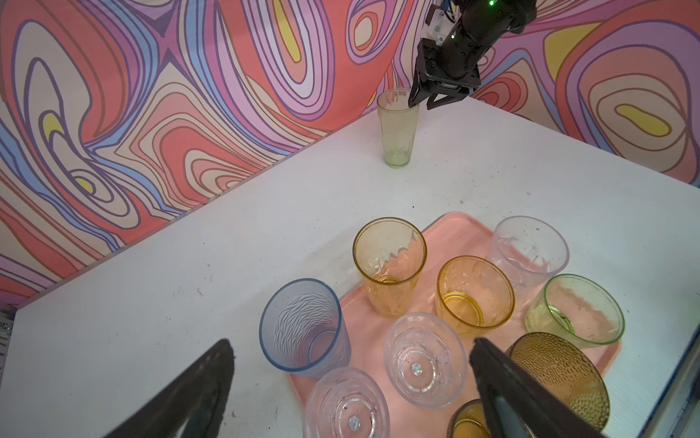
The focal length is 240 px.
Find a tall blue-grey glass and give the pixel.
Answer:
(303,326)

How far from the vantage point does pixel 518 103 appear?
65.7 centimetres

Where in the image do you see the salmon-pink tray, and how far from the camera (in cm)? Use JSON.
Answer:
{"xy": [353, 314], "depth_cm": 37.5}

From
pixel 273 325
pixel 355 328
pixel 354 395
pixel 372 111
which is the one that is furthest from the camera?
pixel 372 111

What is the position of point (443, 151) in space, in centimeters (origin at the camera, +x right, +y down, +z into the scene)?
(21.5, -13.8, 57.3)

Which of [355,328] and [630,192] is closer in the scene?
[355,328]

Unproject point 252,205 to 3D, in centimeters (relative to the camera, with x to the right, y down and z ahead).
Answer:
(-22.5, -2.0, 55.5)

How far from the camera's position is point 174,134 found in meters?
0.506

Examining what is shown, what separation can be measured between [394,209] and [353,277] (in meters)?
0.157

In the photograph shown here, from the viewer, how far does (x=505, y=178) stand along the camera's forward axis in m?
0.498

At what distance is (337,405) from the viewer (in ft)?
0.999

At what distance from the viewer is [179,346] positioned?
38.4 centimetres

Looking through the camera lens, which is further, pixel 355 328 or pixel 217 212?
pixel 217 212

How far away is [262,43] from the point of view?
0.516m

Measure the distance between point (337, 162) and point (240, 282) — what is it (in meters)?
0.332

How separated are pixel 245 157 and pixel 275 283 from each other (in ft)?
1.105

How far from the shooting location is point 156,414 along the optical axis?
0.061 metres

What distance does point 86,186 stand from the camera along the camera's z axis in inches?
18.37

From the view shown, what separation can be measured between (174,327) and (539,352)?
508mm

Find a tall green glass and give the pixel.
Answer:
(397, 129)
